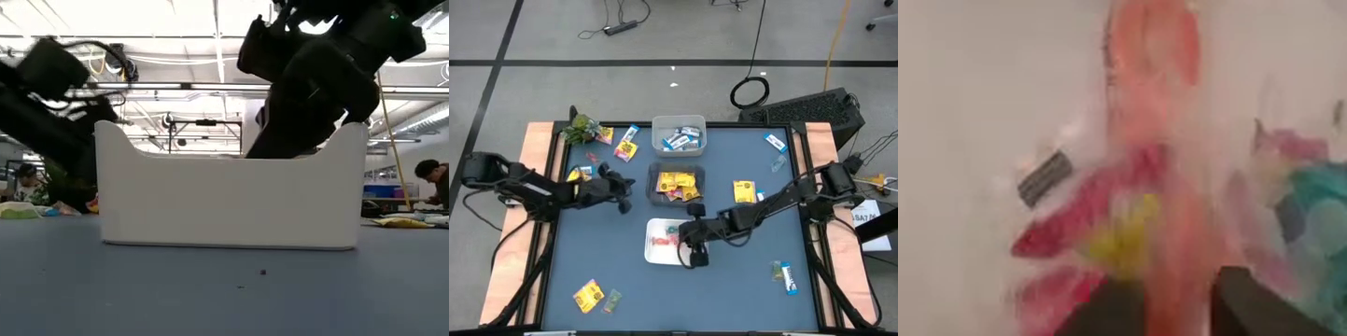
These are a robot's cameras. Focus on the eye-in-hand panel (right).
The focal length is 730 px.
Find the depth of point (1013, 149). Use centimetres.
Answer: 15.5 cm
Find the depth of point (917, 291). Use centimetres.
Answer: 14.4 cm
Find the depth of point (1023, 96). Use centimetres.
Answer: 16.0 cm
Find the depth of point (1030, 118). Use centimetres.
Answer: 15.8 cm
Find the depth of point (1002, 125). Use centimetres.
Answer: 15.8 cm
